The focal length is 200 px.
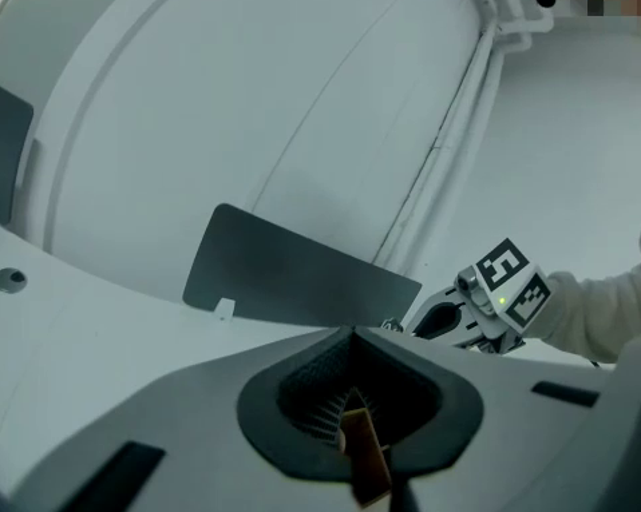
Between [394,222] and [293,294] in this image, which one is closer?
[293,294]

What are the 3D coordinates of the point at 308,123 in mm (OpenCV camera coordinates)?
(-41, -351, 474)

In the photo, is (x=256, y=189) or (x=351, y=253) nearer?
(x=256, y=189)

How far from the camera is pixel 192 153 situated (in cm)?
38.8

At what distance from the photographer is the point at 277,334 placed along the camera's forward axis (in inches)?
20.06

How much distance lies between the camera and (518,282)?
0.141 metres

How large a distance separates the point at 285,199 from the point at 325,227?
0.529 ft

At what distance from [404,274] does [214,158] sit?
84.2cm

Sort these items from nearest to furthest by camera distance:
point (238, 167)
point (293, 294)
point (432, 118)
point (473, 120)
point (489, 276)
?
point (489, 276) → point (238, 167) → point (293, 294) → point (432, 118) → point (473, 120)

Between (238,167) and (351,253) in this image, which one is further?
(351,253)

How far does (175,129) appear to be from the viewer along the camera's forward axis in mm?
350

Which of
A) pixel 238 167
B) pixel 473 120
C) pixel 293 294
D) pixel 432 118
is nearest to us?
pixel 238 167

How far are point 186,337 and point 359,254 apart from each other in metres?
0.589

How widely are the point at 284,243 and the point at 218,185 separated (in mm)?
213

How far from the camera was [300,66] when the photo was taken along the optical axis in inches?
15.50

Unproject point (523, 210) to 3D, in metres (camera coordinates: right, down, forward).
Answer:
(1.035, -0.210, 0.706)

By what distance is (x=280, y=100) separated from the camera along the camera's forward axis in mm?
419

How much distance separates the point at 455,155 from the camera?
81.0 cm

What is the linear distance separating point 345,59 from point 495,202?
1013mm

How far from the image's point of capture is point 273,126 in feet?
1.446

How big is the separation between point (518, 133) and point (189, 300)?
67.78 inches

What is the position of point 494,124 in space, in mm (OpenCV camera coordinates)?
(1106, -838, 842)

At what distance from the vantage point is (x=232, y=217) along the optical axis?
38.2 cm
